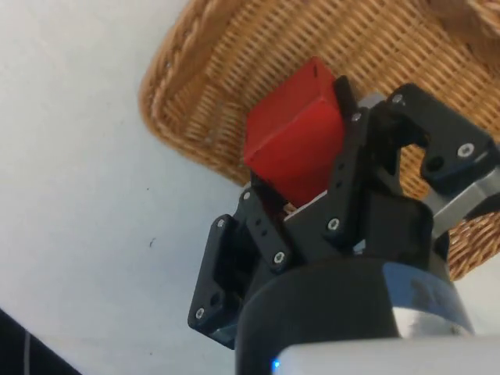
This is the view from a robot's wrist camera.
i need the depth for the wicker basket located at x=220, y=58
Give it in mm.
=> around 334 mm
